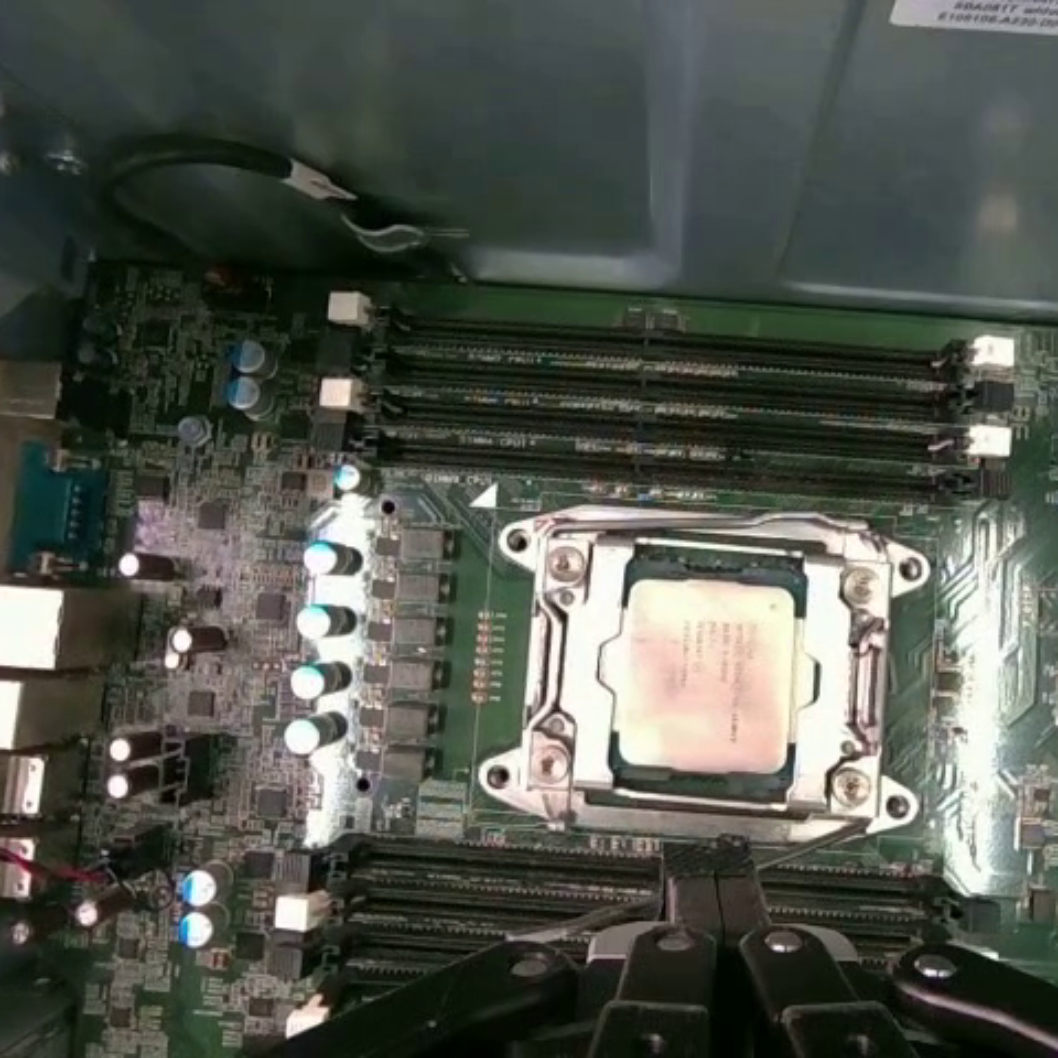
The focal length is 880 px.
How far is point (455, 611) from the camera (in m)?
0.209
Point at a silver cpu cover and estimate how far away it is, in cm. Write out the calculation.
Pixel: (660, 677)
Edge pixels: (530, 665), (885, 682)
Size in the image = √((885 - 530)² + (682 - 665)²) = 355 px
Actual size ≈ 8.2 cm
Depth = focal length · actual size / size in the image = 880 · 8.2 / 355 = 20.3 cm
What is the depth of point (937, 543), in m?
0.211
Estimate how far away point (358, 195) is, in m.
0.181
